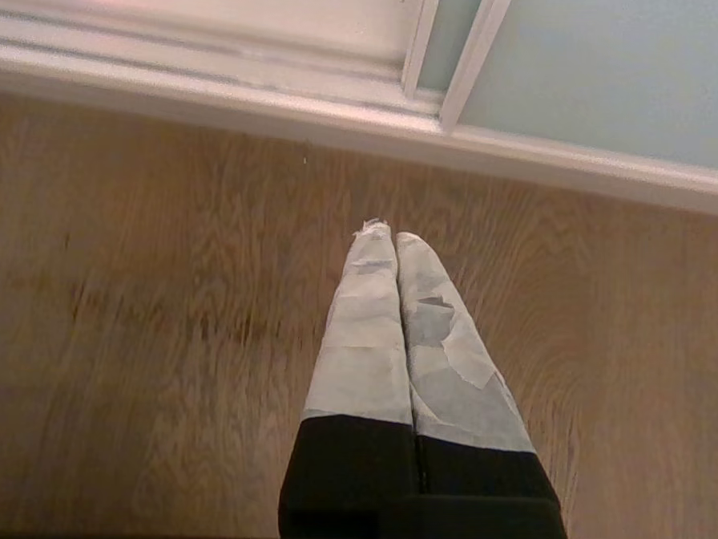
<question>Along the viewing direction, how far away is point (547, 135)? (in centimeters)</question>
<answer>61.6 cm</answer>
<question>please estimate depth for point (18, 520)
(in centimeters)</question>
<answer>56.0 cm</answer>
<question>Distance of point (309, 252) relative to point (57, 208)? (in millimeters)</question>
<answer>331 mm</answer>
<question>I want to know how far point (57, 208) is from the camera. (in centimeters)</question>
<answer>65.0 cm</answer>
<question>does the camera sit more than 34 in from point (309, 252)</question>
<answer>No</answer>
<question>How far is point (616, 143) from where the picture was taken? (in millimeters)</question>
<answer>612 mm</answer>
